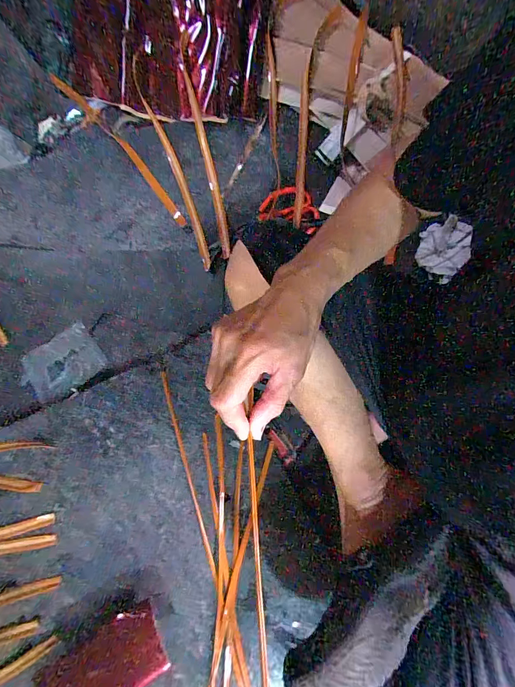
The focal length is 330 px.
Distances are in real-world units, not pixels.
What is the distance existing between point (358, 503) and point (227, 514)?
19.7cm

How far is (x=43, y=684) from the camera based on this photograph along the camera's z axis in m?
0.43

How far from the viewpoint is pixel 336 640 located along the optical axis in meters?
0.35

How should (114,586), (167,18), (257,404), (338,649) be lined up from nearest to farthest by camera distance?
1. (257,404)
2. (338,649)
3. (114,586)
4. (167,18)

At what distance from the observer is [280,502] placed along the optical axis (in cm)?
52.5

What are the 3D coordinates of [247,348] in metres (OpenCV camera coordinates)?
(-0.008, 0.004, 0.244)

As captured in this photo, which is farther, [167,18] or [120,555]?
[167,18]

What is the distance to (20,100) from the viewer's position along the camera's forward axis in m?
0.69

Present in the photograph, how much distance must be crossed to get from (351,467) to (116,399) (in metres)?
0.38

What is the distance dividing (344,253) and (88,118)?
2.220 ft

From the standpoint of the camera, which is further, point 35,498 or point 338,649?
point 35,498

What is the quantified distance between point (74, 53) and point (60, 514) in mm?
860

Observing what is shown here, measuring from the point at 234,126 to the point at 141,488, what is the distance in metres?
0.69

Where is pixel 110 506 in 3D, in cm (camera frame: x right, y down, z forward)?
(-22.4, 24.9, 50.1)

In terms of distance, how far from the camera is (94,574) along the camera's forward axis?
18.74 inches

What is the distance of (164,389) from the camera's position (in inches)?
21.42

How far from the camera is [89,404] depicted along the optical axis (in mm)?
536

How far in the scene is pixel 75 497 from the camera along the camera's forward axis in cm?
50.1

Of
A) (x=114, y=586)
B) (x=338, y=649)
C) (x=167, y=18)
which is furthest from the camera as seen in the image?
(x=167, y=18)

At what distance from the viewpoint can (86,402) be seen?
537 millimetres

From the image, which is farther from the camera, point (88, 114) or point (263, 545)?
point (88, 114)

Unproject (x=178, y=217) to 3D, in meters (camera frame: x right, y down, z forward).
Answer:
(-0.157, -0.249, 0.655)

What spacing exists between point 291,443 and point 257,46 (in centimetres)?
82.2
